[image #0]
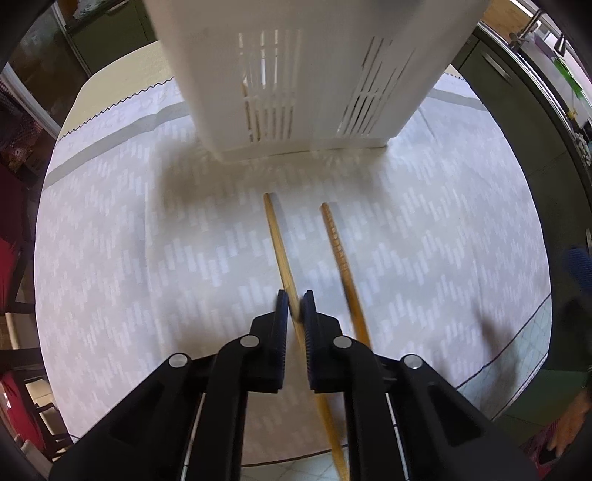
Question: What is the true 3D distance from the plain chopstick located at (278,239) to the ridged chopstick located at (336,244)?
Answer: 0.036 meters.

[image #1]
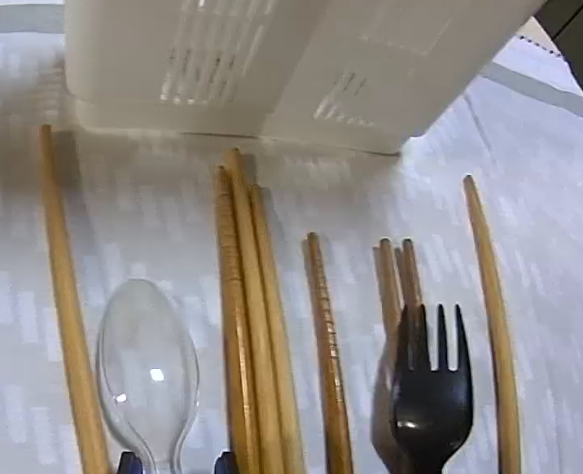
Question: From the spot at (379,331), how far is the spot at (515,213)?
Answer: 0.110 meters.

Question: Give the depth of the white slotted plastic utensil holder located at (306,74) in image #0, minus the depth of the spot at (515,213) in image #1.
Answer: -0.148 meters.

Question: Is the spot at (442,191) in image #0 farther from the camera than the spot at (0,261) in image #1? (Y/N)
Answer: Y.

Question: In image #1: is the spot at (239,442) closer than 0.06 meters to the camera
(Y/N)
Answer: N.

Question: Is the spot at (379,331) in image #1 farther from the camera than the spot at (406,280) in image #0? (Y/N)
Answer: Y.

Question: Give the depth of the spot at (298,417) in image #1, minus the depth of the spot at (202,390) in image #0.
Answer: 0.076 meters.

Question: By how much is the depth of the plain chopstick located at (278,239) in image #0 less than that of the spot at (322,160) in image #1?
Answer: 0.056 meters.

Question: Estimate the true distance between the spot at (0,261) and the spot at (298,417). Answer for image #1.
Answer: 0.101 meters.

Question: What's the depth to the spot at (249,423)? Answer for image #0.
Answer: 0.110 meters.

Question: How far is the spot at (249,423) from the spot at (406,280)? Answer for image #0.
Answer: 0.140 meters.

